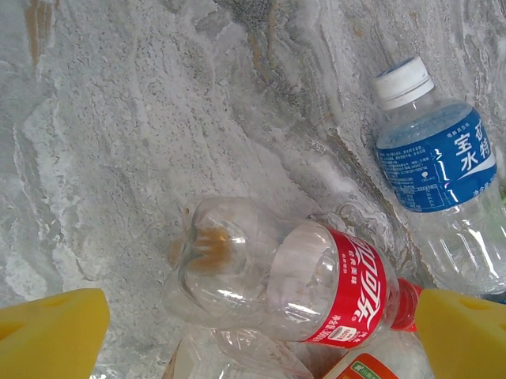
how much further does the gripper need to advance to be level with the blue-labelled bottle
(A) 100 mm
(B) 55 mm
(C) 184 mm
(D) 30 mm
(A) 100 mm
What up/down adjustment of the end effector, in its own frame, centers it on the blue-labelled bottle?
up by 11 mm
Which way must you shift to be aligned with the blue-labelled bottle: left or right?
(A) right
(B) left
(A) right
